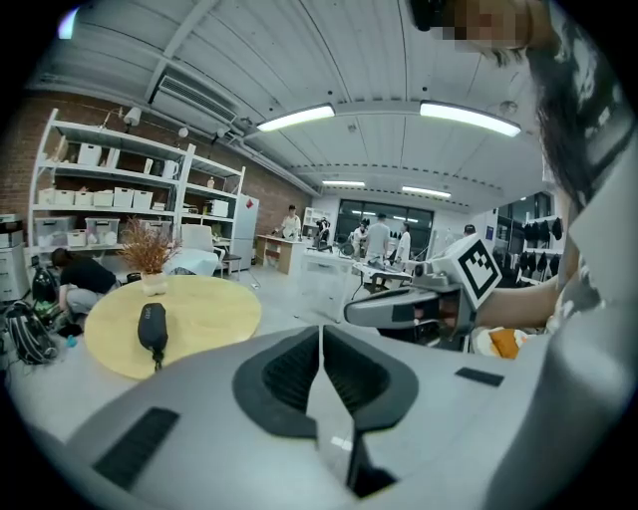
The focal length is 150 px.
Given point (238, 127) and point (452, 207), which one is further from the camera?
point (452, 207)

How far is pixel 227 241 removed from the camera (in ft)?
8.107

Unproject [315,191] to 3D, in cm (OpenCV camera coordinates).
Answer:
(-16.4, -213.5, 495.9)

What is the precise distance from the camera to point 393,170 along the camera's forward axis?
10.276ft

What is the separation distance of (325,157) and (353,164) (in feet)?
2.419

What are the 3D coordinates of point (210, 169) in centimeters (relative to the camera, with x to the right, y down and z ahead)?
(-191.8, -147.1, 209.0)

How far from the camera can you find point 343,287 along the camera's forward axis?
1.710m

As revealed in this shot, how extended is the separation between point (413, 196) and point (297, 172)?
3.897 m

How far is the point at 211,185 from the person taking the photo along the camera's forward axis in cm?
197.5

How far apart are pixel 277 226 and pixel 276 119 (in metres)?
3.077

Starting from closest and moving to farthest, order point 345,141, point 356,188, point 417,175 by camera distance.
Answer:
point 345,141 < point 417,175 < point 356,188

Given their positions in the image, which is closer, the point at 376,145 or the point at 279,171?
the point at 376,145

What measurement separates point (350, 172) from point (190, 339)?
4128 mm

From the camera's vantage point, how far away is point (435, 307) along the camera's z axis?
13.2 centimetres

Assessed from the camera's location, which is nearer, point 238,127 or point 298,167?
point 238,127

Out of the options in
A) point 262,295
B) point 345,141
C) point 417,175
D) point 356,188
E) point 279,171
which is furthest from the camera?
point 356,188

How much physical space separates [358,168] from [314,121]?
1752 millimetres

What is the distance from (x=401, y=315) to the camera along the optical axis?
0.131 metres

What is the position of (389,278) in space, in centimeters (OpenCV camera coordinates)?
(89.8, 32.7, 184.2)

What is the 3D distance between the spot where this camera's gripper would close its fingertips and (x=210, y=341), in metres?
0.366

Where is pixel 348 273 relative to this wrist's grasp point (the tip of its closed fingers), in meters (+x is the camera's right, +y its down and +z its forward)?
(0.311, 0.174, 1.567)

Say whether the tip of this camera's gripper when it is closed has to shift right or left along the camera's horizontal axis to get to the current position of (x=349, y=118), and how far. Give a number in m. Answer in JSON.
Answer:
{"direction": "right", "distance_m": 0.449}

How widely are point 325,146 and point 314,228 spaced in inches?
115.34

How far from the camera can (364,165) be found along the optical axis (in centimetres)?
338.3

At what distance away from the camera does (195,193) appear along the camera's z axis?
2.093 metres

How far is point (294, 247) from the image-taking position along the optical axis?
10.910 ft

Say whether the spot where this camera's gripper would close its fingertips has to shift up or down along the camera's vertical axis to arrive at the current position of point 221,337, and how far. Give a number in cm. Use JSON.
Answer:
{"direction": "down", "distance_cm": 16.1}
